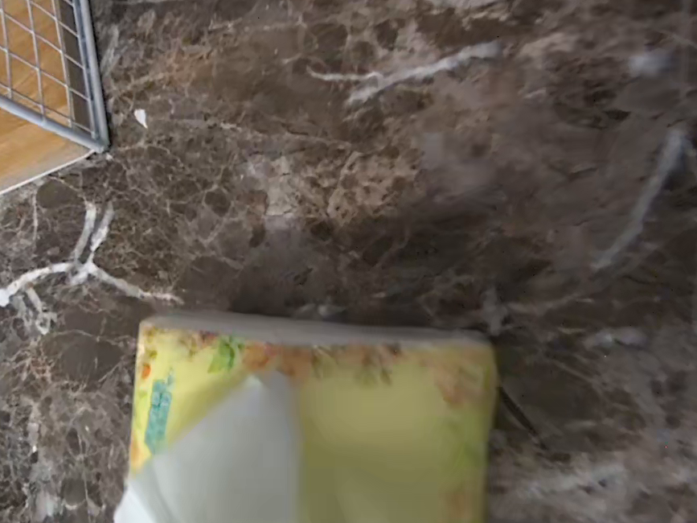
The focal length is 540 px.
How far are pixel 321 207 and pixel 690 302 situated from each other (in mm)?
108

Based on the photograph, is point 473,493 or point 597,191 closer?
point 473,493

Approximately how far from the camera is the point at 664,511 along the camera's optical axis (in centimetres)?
15.5

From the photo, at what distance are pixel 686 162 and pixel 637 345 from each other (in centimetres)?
4.9

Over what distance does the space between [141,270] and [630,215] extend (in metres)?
0.163

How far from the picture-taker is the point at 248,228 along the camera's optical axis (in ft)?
0.629

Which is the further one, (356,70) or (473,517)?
(356,70)

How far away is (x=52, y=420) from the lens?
202mm

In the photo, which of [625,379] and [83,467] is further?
[83,467]

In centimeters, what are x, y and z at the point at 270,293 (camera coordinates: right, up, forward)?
(-2.9, -1.1, 18.7)

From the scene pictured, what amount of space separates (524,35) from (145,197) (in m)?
0.140

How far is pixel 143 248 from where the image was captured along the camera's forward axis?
7.92 inches

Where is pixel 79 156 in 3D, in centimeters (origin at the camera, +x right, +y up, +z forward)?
(-10.9, 3.9, 20.6)

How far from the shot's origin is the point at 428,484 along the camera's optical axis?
11.7 centimetres

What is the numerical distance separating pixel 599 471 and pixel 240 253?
127 mm

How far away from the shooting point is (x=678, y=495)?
0.507 ft

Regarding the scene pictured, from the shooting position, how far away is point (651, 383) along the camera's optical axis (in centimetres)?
15.9

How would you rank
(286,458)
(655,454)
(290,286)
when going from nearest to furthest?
(286,458)
(655,454)
(290,286)

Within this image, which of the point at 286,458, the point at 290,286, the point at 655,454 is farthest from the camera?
the point at 290,286

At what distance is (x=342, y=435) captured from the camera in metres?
0.119

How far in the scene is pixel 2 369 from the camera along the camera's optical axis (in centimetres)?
21.1

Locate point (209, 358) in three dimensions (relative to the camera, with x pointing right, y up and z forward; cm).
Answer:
(-3.6, -2.3, 13.3)

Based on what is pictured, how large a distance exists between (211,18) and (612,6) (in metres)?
0.133
